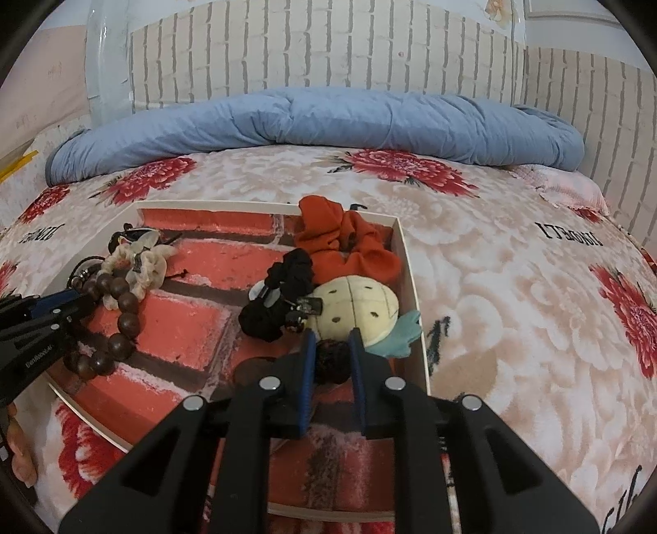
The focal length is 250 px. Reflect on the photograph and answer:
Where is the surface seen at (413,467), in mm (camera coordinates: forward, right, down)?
(42, 19, 45)

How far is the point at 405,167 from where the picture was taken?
1.515ft

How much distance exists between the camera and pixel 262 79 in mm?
760

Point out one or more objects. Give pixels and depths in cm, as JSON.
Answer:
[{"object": "orange scrunchie", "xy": [341, 238], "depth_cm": 20.7}, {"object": "black scrunchie", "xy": [283, 296], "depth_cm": 15.0}, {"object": "floral bedspread", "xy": [513, 296], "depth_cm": 19.4}, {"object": "rolled blue quilt", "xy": [312, 119], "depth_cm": 52.1}, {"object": "cream pineapple plush", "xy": [357, 308], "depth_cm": 13.7}]

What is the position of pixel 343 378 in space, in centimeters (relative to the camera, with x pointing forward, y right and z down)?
(11.7, 0.7, 5.4)

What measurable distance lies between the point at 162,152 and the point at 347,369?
0.700m

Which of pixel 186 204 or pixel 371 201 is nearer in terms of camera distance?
pixel 186 204

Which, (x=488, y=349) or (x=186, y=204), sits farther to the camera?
(x=186, y=204)

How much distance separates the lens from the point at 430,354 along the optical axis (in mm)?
162

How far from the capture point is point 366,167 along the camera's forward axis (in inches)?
17.61

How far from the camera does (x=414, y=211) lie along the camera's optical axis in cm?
30.6

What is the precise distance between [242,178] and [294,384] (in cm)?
38.6

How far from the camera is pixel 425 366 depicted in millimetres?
117

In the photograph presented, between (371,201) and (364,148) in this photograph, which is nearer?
(371,201)

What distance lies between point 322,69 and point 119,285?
997 mm

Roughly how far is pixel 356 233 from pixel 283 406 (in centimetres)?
16.6

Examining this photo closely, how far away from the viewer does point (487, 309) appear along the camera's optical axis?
0.611 ft

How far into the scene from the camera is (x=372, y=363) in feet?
0.289
